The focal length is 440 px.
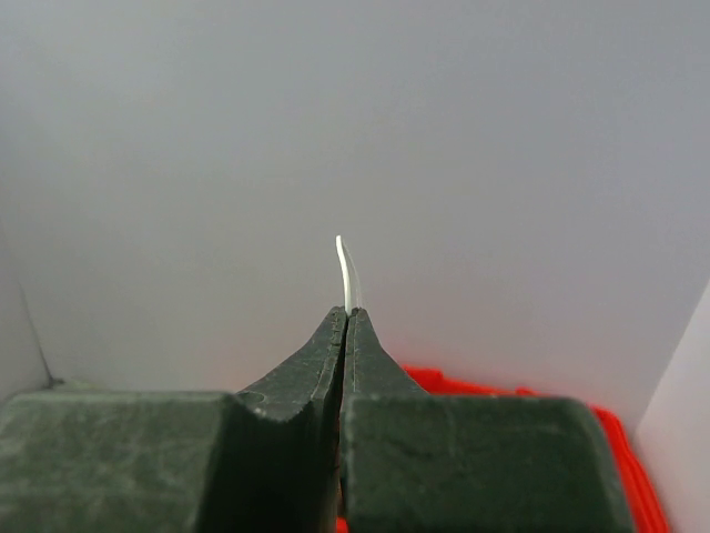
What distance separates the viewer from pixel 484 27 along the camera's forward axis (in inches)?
20.12

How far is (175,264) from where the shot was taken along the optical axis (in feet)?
2.601

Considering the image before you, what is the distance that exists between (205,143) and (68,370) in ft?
2.316

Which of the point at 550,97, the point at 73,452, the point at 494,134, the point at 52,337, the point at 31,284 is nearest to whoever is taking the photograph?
the point at 73,452

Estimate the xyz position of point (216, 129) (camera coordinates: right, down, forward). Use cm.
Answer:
(-22.1, -20.3, 65.6)

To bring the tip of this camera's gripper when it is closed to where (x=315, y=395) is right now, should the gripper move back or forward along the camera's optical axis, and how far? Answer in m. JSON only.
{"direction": "back", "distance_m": 0.073}

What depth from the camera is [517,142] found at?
563 millimetres

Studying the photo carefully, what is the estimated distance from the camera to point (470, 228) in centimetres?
62.9

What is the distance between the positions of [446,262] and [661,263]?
28.7 cm

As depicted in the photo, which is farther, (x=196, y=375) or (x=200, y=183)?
(x=196, y=375)

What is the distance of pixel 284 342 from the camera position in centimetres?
81.6

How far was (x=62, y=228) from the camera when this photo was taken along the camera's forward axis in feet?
2.666

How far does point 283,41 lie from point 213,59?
11.0cm

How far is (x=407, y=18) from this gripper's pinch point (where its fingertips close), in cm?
49.5

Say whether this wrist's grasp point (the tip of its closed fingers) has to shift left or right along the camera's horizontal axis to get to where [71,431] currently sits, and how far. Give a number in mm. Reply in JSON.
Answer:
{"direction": "left", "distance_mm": 17}

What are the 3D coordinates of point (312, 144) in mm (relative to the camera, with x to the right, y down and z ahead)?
(-74, -173, 632)

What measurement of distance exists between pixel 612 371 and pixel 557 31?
0.494 m

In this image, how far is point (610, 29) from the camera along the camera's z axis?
483 millimetres

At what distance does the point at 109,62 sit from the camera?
0.645 m

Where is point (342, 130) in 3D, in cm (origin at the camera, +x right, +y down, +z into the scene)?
(-3.0, -18.7, 61.2)

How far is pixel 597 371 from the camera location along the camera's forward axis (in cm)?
67.7

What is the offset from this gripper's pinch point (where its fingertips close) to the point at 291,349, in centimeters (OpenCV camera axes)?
(-13.0, 14.1, 67.0)

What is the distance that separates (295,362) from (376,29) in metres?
0.545

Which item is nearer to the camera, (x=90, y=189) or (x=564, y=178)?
(x=564, y=178)

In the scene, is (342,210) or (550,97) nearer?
(550,97)

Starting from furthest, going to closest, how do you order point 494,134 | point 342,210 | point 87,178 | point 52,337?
point 52,337 → point 87,178 → point 342,210 → point 494,134

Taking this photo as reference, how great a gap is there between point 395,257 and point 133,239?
480 millimetres
